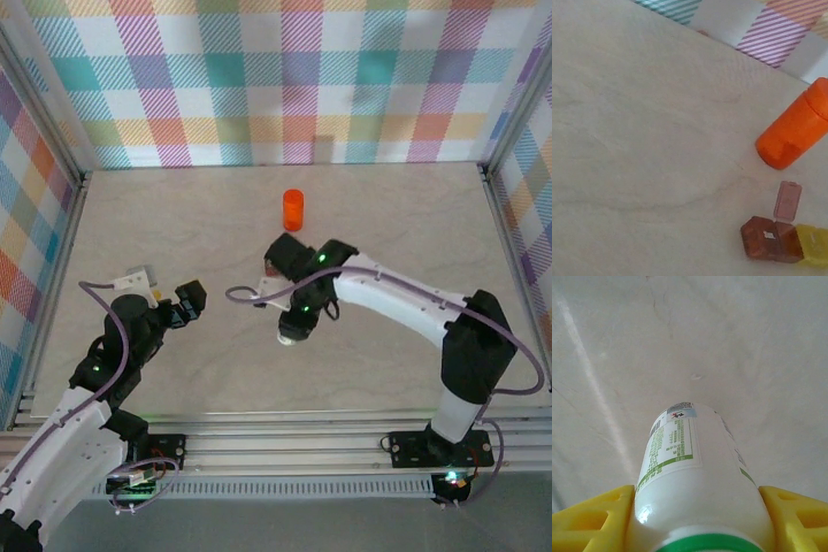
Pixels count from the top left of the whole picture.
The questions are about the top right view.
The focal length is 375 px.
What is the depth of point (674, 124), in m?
0.42
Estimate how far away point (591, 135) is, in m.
0.35
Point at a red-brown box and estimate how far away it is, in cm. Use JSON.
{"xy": [763, 240], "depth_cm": 34.8}
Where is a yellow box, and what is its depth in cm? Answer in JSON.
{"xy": [821, 246], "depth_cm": 37.8}
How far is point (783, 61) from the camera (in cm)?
62.5
